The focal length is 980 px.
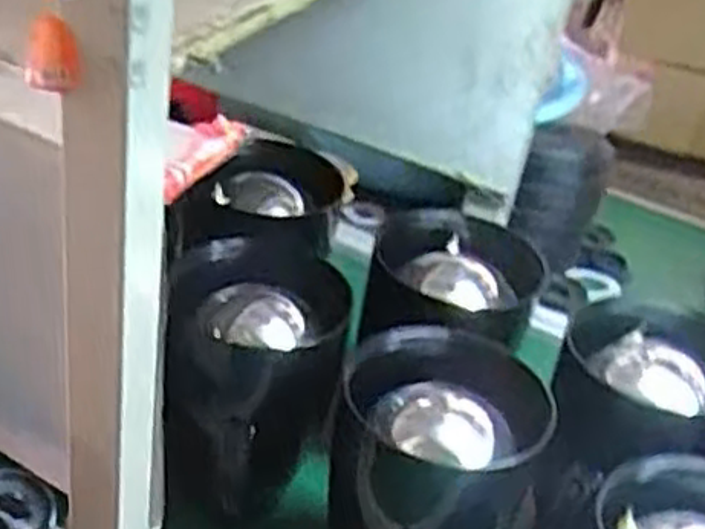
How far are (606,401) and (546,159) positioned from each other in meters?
0.42

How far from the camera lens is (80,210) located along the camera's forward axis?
52.7 cm

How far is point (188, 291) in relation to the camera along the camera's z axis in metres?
0.69

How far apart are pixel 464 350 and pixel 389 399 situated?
6.5 centimetres

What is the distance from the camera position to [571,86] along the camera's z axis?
4.109 ft

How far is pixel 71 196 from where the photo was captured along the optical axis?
1.708ft

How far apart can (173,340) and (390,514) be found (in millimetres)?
184

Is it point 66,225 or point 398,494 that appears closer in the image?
point 66,225

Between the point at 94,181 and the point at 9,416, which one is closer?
the point at 94,181

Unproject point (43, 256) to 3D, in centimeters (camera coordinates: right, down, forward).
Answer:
(-18.3, -0.5, 57.0)

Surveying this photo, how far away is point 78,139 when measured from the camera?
1.576 feet

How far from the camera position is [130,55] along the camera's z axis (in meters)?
0.41

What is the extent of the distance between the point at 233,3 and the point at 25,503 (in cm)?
37.8

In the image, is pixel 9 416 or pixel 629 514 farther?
pixel 9 416

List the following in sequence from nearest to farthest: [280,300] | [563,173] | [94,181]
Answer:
[94,181]
[280,300]
[563,173]

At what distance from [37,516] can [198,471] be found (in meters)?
0.12

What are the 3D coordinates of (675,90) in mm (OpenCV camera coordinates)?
(497, -263, 1638)

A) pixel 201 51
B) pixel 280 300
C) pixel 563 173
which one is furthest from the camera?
pixel 563 173

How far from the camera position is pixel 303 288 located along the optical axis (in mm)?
709

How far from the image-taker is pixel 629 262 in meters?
1.19

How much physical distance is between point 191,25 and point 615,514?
15.86 inches

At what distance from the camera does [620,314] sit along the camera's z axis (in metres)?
0.74

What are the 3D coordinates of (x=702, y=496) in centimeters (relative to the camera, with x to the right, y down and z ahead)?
(19.9, 13.3, 57.4)
